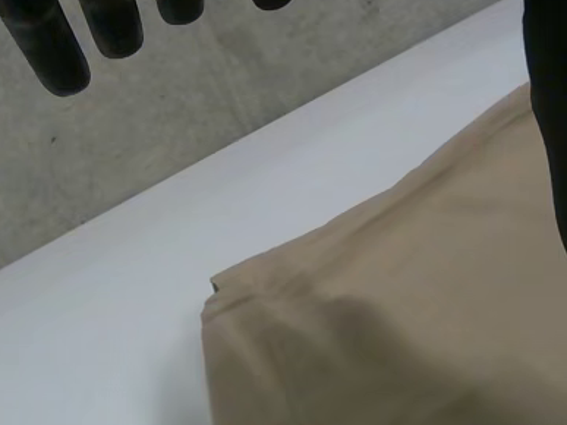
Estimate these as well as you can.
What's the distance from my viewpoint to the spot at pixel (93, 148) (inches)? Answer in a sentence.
Looking through the camera, the spot at pixel (93, 148) is about 26.0 inches away.
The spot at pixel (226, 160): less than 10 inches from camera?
No.
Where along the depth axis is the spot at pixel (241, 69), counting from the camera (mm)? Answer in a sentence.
The spot at pixel (241, 69) has a depth from the camera of 699 millimetres.
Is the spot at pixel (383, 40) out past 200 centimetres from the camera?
No.
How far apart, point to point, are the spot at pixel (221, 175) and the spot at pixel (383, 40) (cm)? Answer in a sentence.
The 3D distance between the spot at pixel (221, 175) and the spot at pixel (383, 40) comes to 30.4 centimetres.
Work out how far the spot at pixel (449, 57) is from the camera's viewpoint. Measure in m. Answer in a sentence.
Looking through the camera, the spot at pixel (449, 57) is about 0.659 metres away.
